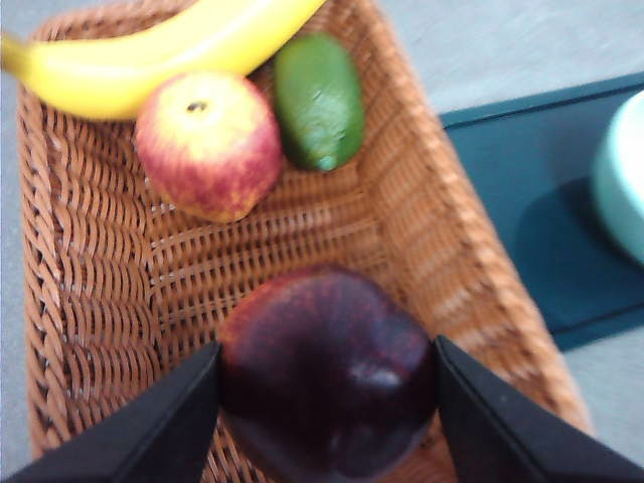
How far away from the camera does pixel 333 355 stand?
0.103 m

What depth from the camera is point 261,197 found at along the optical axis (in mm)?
237

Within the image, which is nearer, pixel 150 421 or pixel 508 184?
pixel 150 421

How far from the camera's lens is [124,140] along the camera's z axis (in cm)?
26.9

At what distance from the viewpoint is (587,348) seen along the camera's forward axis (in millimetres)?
249

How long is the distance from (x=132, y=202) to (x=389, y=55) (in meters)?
0.164

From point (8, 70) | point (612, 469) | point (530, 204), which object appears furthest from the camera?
point (530, 204)

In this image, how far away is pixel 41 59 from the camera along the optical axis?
0.207 metres

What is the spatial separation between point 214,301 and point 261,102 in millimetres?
104

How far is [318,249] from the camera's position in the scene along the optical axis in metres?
0.258

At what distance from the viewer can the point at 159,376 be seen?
0.721ft

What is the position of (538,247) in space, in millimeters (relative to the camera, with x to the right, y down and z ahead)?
(123, 3, 270)

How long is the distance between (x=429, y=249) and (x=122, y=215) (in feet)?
0.530

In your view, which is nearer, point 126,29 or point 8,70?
point 8,70

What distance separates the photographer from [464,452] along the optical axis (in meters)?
0.100

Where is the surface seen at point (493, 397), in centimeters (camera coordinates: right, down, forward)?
(3.2, 3.0, 8.8)

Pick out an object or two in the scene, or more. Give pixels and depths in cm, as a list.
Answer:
- dark green fruit [319, 101]: 23.9 cm
- banana [152, 49]: 23.6 cm
- bare basket floor [111, 303]: 21.2 cm
- dark maroon plum [328, 387]: 10.1 cm
- red-and-yellow fruit [209, 143]: 20.5 cm

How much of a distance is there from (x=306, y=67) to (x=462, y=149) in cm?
11.8
